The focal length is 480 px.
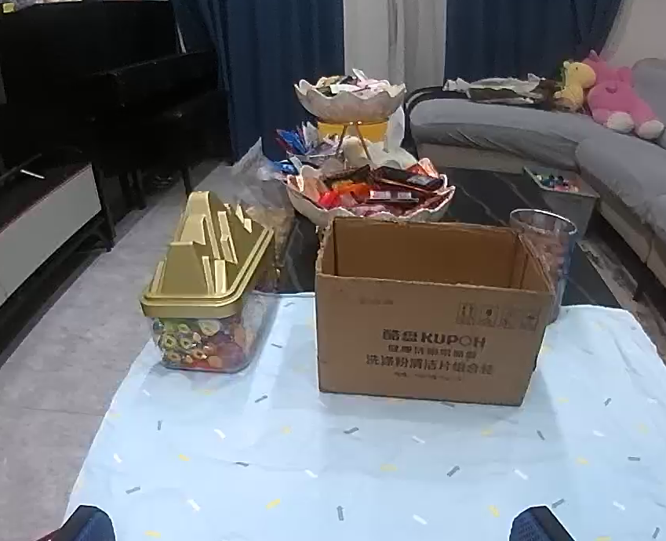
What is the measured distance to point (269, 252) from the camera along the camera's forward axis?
65.5 cm

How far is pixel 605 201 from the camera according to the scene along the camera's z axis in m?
1.730

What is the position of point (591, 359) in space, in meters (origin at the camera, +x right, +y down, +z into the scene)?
(0.350, 0.104, 0.576)

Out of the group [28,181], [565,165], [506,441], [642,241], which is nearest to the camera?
[506,441]

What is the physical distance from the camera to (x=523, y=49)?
8.467ft

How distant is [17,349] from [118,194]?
1.052 metres

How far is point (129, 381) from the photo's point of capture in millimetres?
549

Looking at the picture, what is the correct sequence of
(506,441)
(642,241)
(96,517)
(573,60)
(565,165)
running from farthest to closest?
(573,60), (565,165), (642,241), (506,441), (96,517)

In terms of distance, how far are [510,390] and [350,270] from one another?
0.246 meters

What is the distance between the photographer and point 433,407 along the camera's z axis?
0.508 metres

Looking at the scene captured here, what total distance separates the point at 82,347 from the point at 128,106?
3.313 ft

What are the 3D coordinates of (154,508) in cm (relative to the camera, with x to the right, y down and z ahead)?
(-17.0, 21.8, 39.0)

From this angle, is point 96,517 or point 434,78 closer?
point 96,517

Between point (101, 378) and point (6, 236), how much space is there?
0.556 metres

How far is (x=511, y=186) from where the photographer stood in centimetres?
120.3

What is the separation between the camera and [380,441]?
0.465 meters

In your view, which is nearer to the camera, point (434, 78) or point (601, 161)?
point (601, 161)

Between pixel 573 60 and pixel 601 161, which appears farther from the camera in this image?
pixel 573 60

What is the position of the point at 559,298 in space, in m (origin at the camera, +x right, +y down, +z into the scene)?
(0.323, 0.027, 0.637)

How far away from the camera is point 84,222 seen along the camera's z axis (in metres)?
1.704

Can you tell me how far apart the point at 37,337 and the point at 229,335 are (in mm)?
1194

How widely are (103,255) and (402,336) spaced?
1736mm

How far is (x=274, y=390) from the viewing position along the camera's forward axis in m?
0.536
